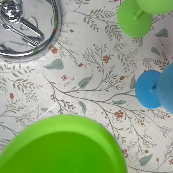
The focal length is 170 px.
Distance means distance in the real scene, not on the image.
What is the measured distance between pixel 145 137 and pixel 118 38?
198 mm

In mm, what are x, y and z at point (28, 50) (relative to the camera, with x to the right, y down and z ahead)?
(-94, -56, 318)

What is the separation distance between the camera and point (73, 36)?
0.336 meters

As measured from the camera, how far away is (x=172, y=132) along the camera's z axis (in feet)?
1.111

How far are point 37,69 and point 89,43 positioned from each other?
0.103m

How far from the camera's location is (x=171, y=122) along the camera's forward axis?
13.34 inches

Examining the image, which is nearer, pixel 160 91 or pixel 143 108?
pixel 160 91

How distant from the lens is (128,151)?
0.336 meters

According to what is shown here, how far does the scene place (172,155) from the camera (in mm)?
338

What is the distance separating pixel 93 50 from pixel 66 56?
51 millimetres

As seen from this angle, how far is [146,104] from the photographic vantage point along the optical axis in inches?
13.27

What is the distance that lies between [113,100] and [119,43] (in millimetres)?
107

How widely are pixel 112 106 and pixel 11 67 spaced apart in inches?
7.55

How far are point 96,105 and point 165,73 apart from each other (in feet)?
0.522

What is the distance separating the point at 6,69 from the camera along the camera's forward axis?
0.333m

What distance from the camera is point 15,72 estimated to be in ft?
1.093

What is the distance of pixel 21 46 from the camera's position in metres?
0.316

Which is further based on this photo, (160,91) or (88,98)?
(88,98)

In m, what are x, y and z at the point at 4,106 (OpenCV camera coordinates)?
(-0.136, 0.034, 0.332)

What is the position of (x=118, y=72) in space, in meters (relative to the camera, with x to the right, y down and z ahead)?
(0.065, -0.026, 0.338)

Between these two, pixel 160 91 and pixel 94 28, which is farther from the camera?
pixel 94 28
